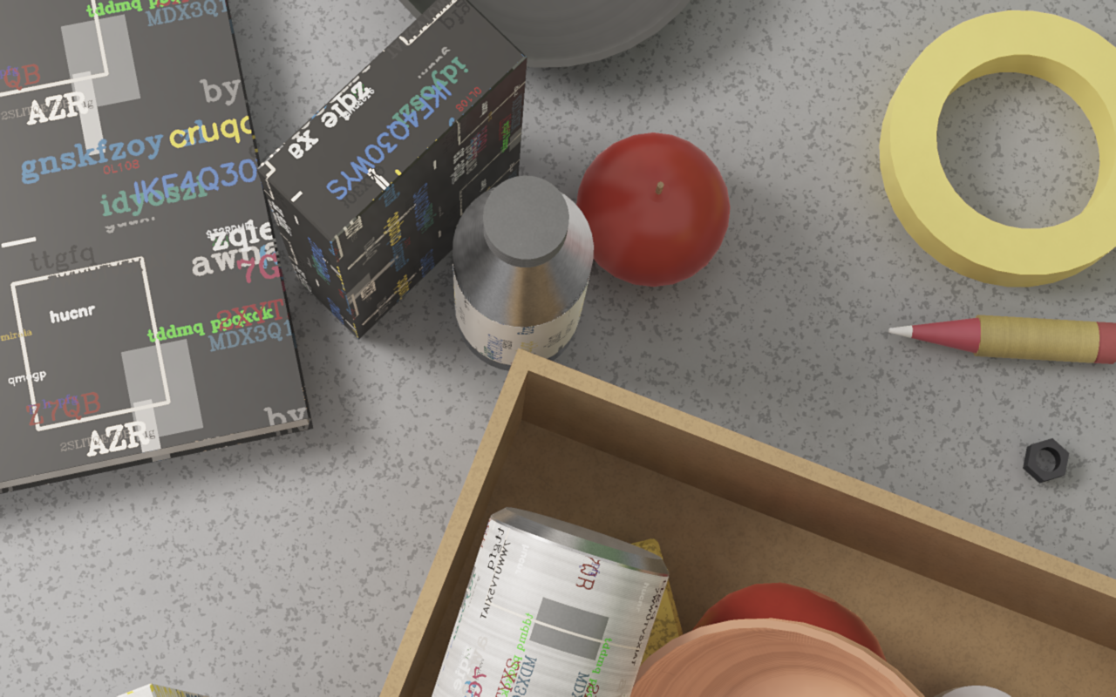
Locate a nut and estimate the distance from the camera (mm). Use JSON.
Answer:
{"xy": [1058, 455], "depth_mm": 896}

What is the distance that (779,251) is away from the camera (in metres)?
0.914

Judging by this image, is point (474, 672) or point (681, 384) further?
point (681, 384)

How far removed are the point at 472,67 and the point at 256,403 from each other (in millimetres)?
193

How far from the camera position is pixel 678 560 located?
885 millimetres

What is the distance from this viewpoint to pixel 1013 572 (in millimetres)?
801

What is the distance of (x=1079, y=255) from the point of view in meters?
0.894

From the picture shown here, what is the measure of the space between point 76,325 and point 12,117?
9.2cm

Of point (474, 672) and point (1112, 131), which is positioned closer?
point (474, 672)

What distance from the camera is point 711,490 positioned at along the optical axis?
882mm

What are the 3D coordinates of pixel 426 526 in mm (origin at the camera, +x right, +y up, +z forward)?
(-54, -73, 887)

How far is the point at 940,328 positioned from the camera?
2.943 feet

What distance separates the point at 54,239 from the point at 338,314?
119 mm

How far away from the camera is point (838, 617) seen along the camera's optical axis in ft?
2.653

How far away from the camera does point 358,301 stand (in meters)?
0.840

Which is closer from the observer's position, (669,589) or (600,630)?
(600,630)

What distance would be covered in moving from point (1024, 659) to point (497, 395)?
9.54 inches

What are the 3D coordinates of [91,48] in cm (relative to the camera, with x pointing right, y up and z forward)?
(-19.2, 12.4, 89.0)
